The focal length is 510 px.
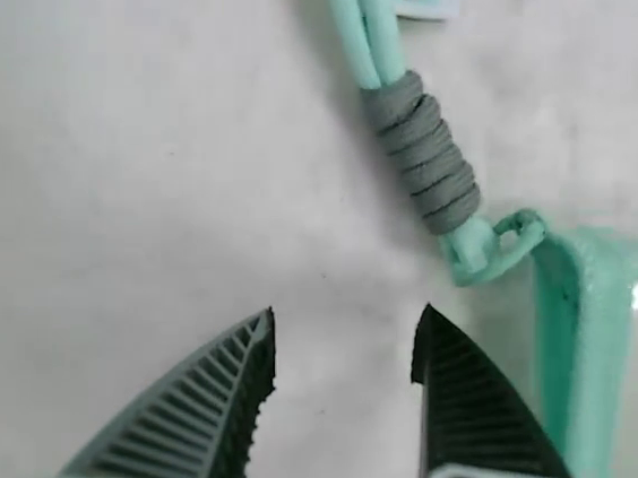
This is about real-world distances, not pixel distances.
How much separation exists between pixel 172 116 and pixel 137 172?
0.058 feet

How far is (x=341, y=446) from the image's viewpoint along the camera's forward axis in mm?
149

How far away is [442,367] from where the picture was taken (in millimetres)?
103

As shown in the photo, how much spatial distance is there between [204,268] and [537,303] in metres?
0.089

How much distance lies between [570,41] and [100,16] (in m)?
0.119

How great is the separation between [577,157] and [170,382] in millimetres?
114

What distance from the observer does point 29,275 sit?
0.140 m

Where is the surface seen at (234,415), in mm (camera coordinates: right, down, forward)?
(-16, 33, 95)

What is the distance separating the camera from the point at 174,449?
0.086 m

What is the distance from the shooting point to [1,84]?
132mm

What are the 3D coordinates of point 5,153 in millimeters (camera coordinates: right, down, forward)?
(-84, -23, 135)

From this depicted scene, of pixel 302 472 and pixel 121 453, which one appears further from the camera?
pixel 302 472

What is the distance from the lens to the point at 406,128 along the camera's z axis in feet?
0.402

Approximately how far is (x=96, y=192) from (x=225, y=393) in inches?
2.77

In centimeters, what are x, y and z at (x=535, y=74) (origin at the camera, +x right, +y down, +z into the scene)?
(5.5, -4.2, 13.2)

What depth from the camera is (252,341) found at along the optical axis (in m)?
0.115

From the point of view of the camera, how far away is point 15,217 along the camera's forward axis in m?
0.138

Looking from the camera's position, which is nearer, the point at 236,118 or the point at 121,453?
the point at 121,453

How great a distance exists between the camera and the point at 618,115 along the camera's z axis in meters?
0.134

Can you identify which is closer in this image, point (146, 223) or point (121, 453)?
point (121, 453)

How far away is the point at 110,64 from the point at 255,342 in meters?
0.081
